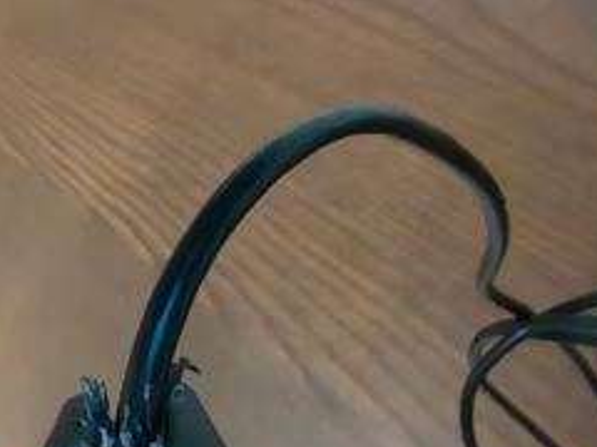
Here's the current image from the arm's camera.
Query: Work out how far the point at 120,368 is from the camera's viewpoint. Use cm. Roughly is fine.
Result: Estimated at 52 cm.
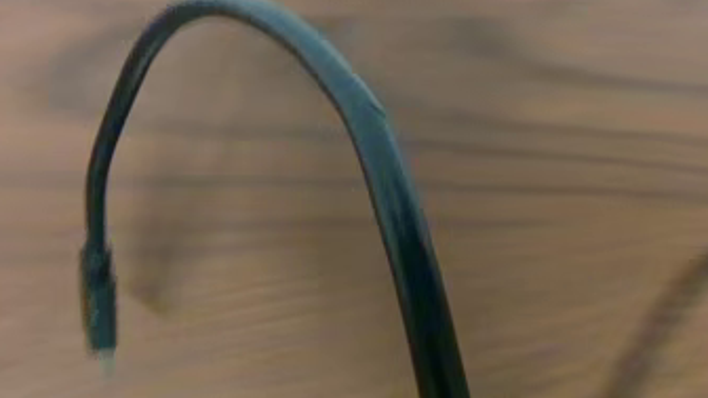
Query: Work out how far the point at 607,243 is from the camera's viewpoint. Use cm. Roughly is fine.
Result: Estimated at 28 cm.
